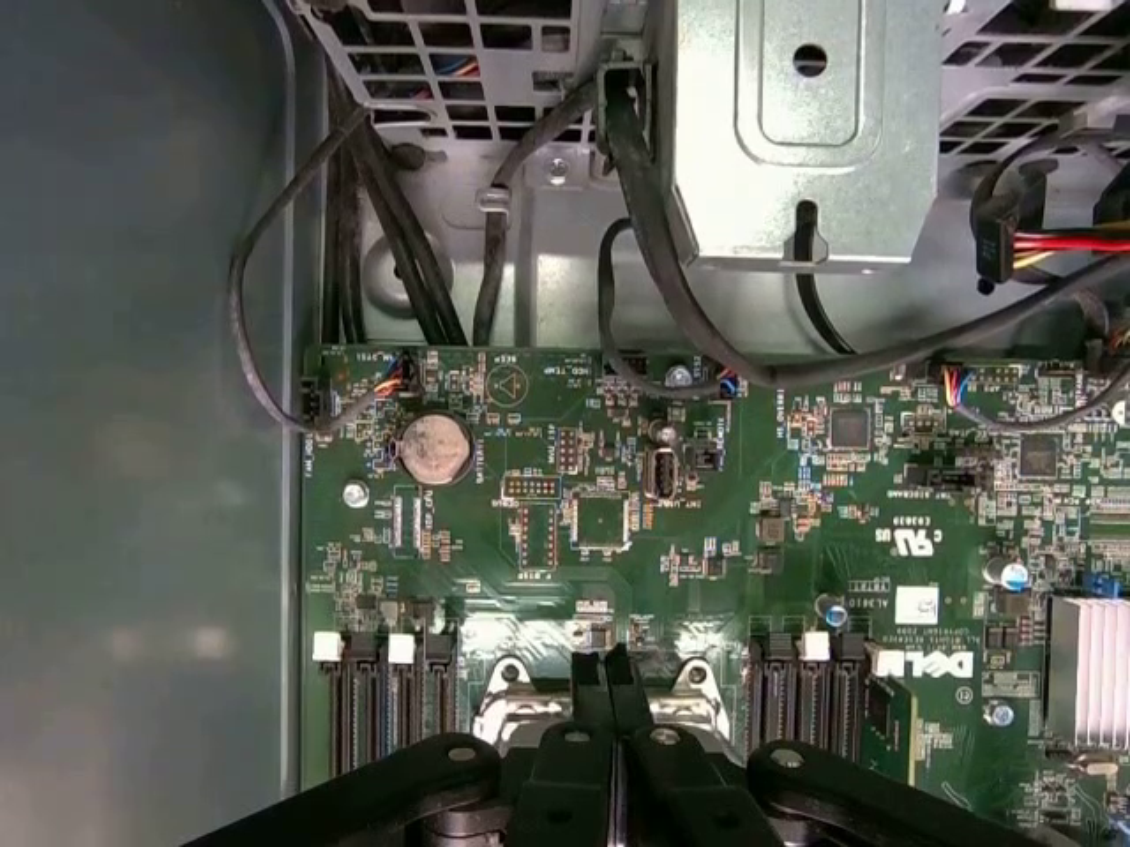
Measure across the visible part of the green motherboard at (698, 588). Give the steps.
Actual size ≈ 22.5 cm
Edge pixels: (303, 569), (1049, 606)
Apparent size = √((1049 − 303)² + (606 − 569)²) = 747 px
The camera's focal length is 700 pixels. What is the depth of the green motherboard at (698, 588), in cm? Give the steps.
Depth = focal length × actual size / apparent size = 700 × 22.5 / 747 = 21.1 cm
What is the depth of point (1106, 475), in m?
0.21
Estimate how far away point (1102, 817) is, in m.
0.21
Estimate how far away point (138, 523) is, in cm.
12.8
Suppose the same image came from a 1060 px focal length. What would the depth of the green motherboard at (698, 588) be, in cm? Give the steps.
Depth = focal length × actual size / apparent size = 1060 × 22.5 / 747 = 31.9 cm
